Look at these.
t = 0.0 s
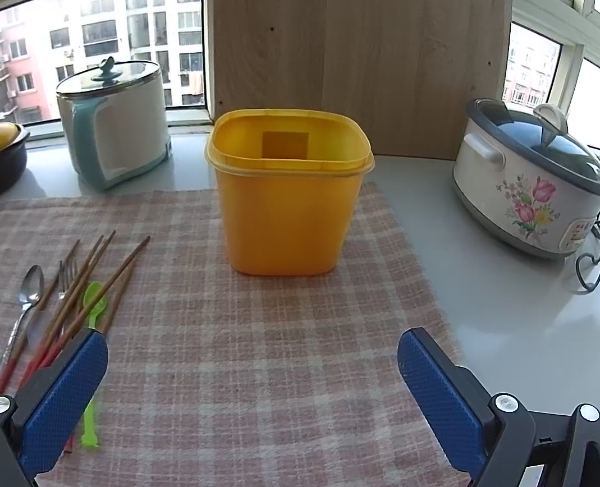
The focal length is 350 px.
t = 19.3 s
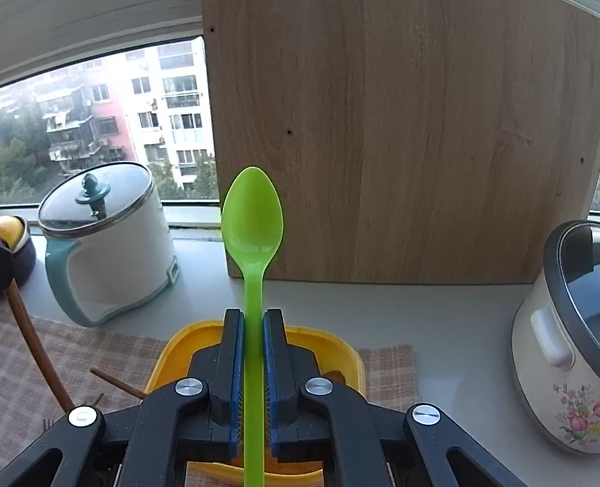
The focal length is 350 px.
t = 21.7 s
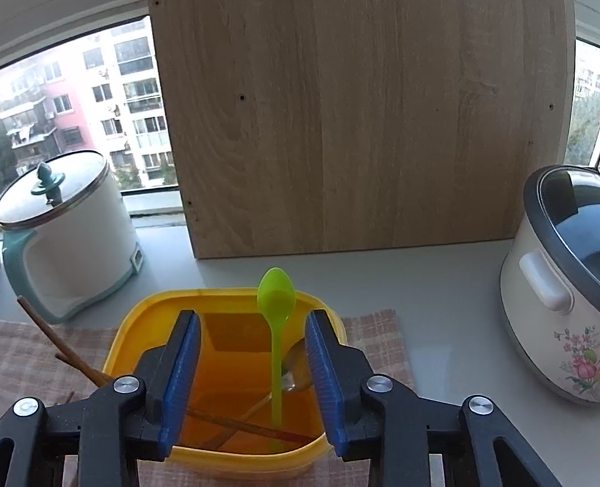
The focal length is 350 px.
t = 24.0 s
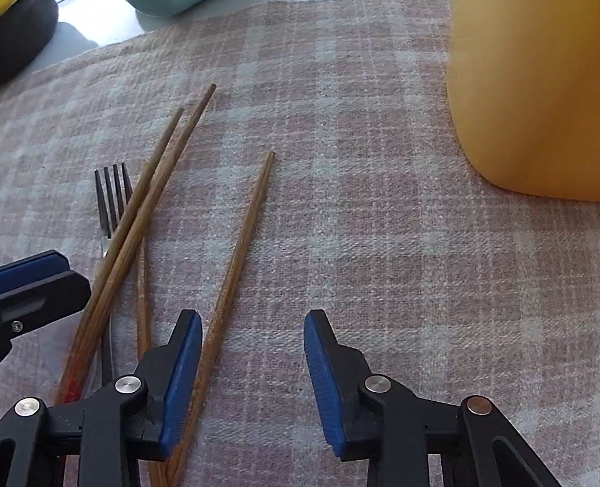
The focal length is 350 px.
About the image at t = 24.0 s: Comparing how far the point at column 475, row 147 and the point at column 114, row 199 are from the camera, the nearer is the point at column 475, row 147.
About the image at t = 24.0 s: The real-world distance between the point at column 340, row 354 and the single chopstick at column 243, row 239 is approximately 7.4 cm.
